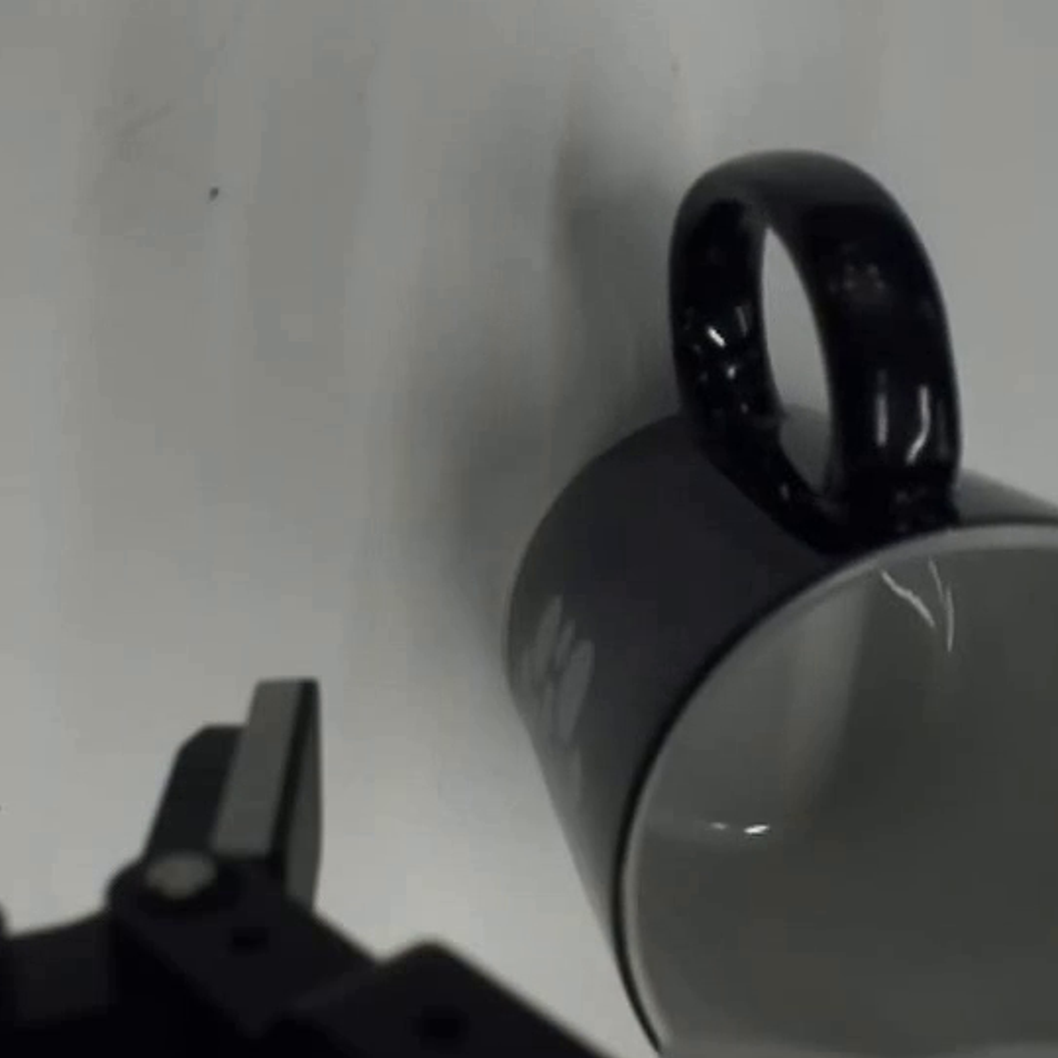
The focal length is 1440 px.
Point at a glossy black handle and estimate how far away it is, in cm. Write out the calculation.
Pixel: (792, 195)
Edges: (776, 154), (844, 529)
Size in the image = √((844 − 776)² + (529 − 154)²) = 381 px
Physical size ≈ 4.9 cm
Distance from the camera = focal length × physical size ÷ size in the image = 1440 × 4.9 ÷ 381 = 18.5 cm
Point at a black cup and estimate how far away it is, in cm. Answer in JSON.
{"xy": [825, 660], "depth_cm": 25.6}
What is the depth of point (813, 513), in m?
0.179
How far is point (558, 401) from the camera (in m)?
0.246
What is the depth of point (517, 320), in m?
0.242
